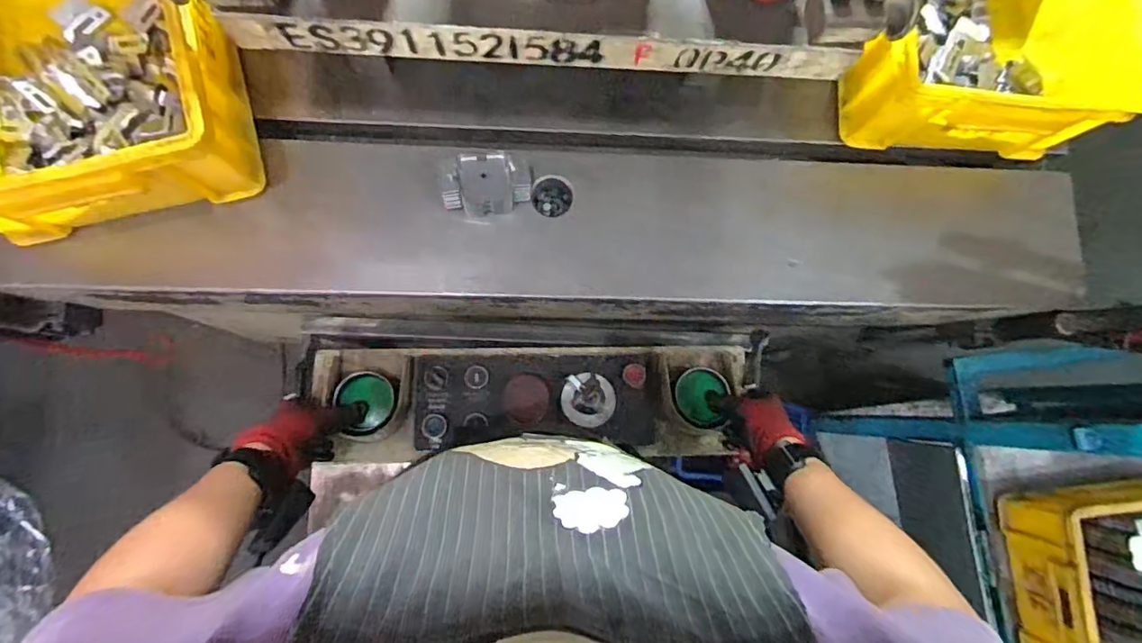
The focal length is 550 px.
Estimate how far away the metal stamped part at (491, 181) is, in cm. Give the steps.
Endpoints: (440, 184), (532, 184)
Real size: about 9.7 cm
Apparent size = 532 - 440 = 92 px
Distance from the camera = focal length * real size / apparent size = 550 * 9.7 / 92 = 58.0 cm
